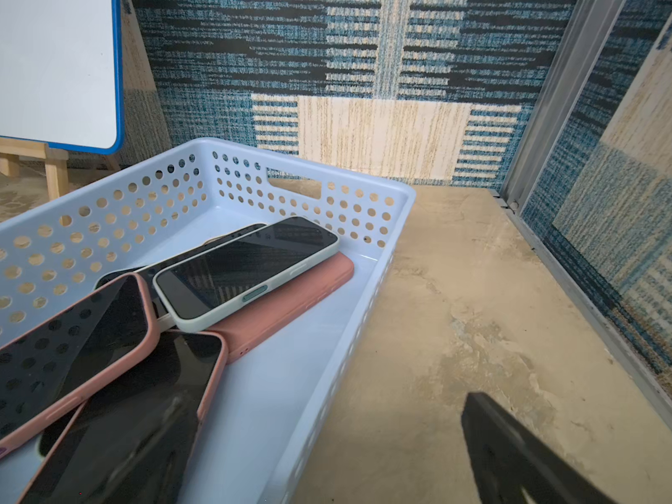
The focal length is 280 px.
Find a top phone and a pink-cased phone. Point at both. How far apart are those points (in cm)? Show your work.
Top phone: pixel (204, 287), depth ≈ 22.3 cm
Pink-cased phone: pixel (246, 328), depth ≈ 22.4 cm
Difference in the image plane ≈ 4.4 cm
Depth difference = 22.4 − 22.3 = 0.1 cm
Distance = √(difference in the image plane² + depth difference²) = √(4.4² + 0.1²) = 4.4 cm
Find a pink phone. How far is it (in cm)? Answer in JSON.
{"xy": [30, 382], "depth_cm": 16.3}
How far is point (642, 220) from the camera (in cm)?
28.8
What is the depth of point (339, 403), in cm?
19.8
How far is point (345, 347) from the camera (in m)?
0.141
